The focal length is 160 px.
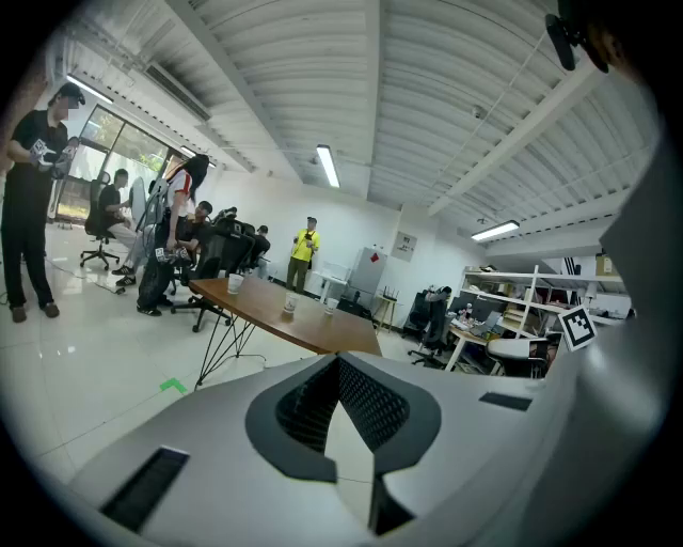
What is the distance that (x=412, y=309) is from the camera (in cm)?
342.7

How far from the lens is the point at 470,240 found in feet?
11.596

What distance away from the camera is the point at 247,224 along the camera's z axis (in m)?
2.693

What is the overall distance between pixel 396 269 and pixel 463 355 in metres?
2.258

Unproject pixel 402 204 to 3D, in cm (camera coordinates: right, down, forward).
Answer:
(158.2, -155.3, 356.6)

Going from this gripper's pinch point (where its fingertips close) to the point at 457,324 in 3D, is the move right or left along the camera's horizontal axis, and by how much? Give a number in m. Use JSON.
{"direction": "right", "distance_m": 1.815}

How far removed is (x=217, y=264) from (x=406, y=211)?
3.801 meters

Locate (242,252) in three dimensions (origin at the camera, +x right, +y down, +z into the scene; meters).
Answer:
(-0.948, -0.165, 1.482)

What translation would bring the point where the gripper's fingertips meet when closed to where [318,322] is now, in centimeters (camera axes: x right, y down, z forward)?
(-10.6, 22.7, 71.3)

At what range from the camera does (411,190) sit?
3.033 meters

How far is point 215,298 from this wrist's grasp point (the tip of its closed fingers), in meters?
0.775

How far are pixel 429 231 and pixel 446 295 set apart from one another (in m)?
2.001

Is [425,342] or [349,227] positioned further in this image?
[349,227]

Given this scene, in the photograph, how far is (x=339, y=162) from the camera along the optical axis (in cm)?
279.5

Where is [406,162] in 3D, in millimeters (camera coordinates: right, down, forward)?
(1129, -1739, 2240)

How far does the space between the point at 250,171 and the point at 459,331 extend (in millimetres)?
6082

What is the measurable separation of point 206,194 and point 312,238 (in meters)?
3.887

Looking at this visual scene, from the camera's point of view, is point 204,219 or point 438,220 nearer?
point 204,219

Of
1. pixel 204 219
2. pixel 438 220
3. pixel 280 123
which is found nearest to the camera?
pixel 204 219

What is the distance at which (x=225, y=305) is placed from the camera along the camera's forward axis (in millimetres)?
623

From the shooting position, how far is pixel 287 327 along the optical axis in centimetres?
64.8

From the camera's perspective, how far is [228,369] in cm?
101.1

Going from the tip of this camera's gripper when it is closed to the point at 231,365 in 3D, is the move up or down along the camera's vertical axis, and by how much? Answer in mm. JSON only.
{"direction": "down", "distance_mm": 734}

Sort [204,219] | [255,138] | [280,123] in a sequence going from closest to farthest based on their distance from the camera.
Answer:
1. [204,219]
2. [280,123]
3. [255,138]

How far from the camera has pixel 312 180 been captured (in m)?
3.926

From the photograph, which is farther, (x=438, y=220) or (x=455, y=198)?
(x=438, y=220)

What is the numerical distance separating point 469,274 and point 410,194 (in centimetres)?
235.3
